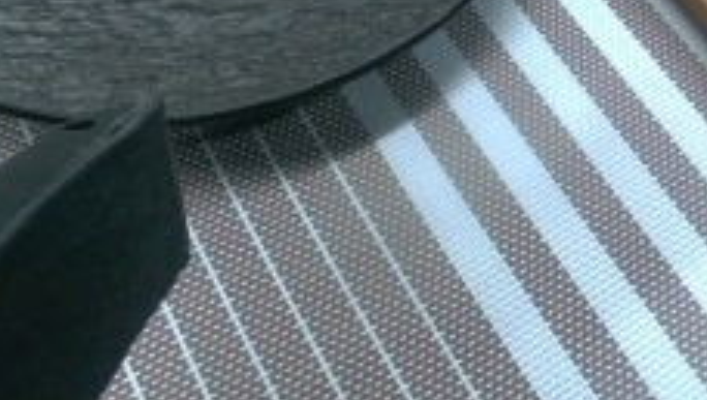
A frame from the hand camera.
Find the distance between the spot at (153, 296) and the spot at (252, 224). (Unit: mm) Approximately 89 mm.
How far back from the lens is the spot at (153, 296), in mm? Approximately 86 mm.
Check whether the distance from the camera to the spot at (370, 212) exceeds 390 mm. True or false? False.
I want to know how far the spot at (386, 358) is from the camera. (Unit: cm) Approximately 15.7 cm.
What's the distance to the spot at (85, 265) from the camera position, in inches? Approximately 2.9 in.
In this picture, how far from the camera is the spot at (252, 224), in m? Approximately 0.174 m.
